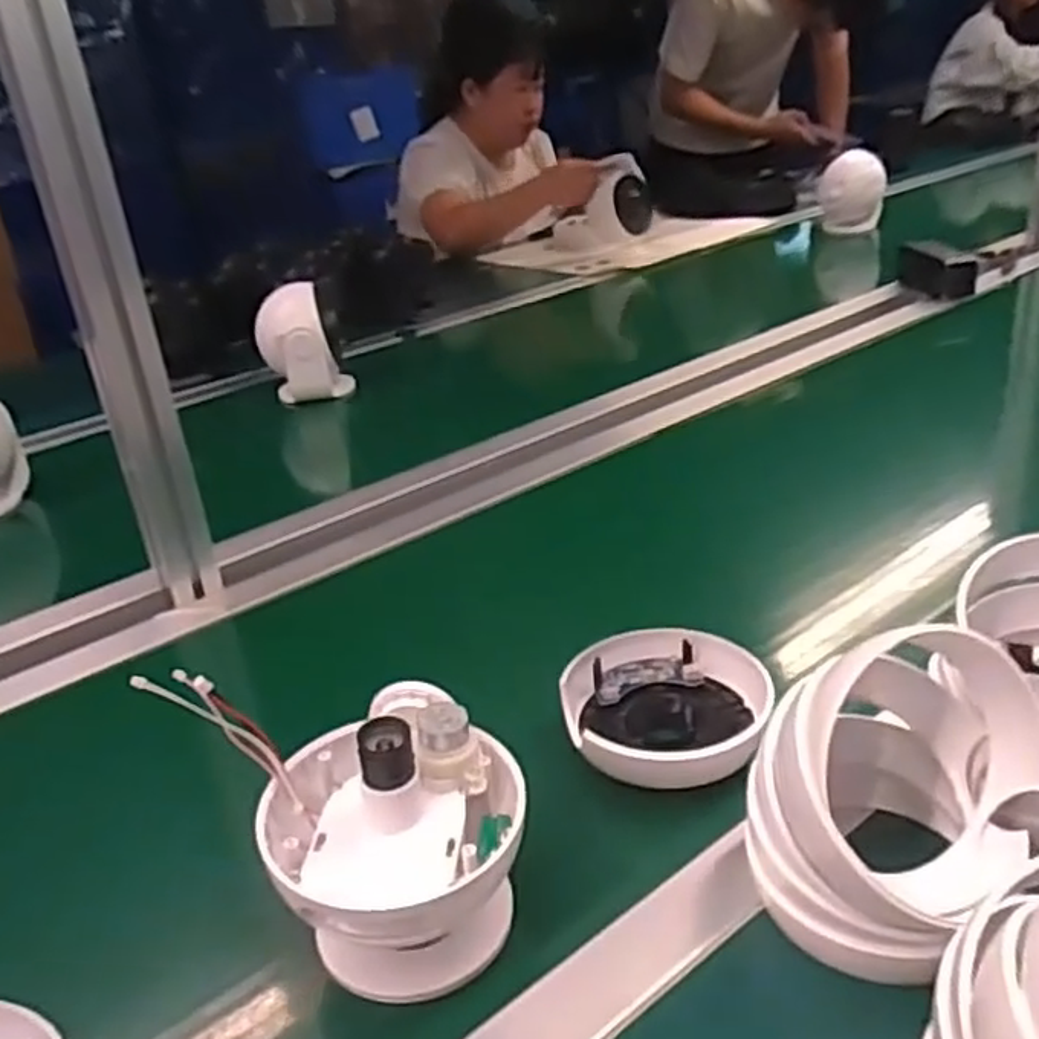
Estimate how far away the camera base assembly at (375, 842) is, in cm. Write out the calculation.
Edge pixels: (398, 681), (398, 1005)
Real size ≈ 14.9 cm
Size in pixels = 1005 - 681 = 324 px
Focal length ≈ 960 px
Distance = focal length · real size / size in pixels = 960 · 14.9 / 324 = 44.1 cm
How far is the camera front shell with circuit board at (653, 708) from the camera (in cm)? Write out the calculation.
Edge pixels: (560, 703), (775, 703)
Real size ≈ 12.4 cm
Size in pixels = 775 - 560 = 215 px
Distance = focal length · real size / size in pixels = 960 · 12.4 / 215 = 55.4 cm
